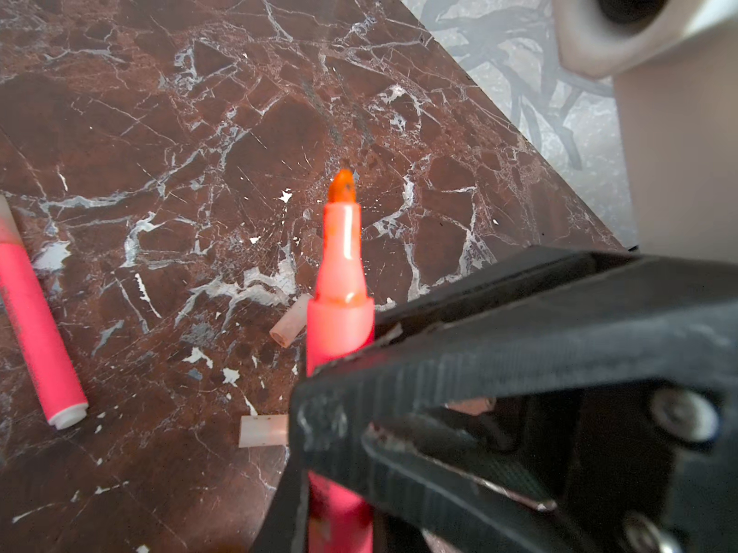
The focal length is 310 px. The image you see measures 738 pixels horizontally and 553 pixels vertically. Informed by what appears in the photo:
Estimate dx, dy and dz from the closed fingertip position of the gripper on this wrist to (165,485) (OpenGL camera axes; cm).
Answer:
(-9.7, -5.1, -5.9)

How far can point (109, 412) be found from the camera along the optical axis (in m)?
0.154

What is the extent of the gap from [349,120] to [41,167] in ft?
0.853

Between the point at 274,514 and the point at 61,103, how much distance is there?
299mm

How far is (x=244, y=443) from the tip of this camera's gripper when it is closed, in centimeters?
10.3

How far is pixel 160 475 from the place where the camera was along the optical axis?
15.4 cm

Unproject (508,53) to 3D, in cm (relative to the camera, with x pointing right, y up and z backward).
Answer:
(22.4, 33.9, -52.5)

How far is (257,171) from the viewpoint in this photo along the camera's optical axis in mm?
256

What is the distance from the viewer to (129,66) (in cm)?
24.3

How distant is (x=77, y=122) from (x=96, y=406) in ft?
0.618

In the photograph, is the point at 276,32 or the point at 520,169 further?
the point at 520,169

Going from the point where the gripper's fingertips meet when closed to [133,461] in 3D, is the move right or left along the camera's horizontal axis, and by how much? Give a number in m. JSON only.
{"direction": "left", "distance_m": 0.113}

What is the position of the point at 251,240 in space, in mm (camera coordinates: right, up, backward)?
(-90, 26, -229)

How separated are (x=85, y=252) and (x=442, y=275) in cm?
27.2

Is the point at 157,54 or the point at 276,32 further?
the point at 276,32

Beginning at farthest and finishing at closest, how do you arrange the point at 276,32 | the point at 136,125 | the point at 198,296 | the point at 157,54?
the point at 276,32 → the point at 157,54 → the point at 136,125 → the point at 198,296

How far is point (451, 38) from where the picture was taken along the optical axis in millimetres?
565

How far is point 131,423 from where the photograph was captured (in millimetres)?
156

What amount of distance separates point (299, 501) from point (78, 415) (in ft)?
0.503

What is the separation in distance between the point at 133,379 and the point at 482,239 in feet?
1.067

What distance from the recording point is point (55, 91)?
20.8 centimetres

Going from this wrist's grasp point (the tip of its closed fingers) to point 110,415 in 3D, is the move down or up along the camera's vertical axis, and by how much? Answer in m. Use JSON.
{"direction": "down", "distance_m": 0.019}

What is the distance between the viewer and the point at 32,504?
0.129 m

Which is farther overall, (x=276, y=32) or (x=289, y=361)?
(x=276, y=32)

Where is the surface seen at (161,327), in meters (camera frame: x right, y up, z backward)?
(-0.128, -0.029, -0.180)

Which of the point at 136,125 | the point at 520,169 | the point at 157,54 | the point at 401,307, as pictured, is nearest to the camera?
the point at 401,307

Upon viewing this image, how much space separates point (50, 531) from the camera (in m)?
0.129
